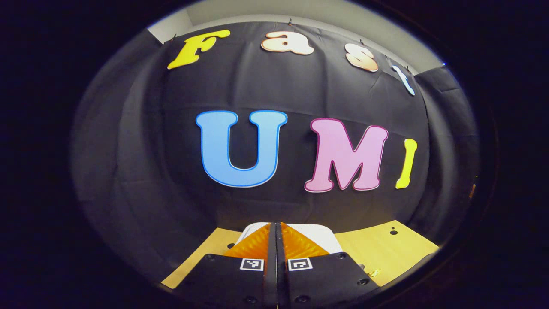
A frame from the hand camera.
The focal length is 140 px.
For the surface at column 188, row 233 versus the surface at column 288, row 106, the deeper object is the surface at column 188, row 233.
The surface at column 177, row 134 appears at a camera distance of 45.6 centimetres.
Straight-line distance, the surface at column 326, row 84 to the surface at column 177, row 134: 63.3 centimetres.
Of the surface at column 326, row 84 and the surface at column 347, row 213, the camera is closer to the surface at column 326, row 84.
From the lens, the surface at column 325, row 191 is about 49.7 centimetres away.
Going straight from the surface at column 288, row 106 to the surface at column 228, row 89 covers 23.5 centimetres.
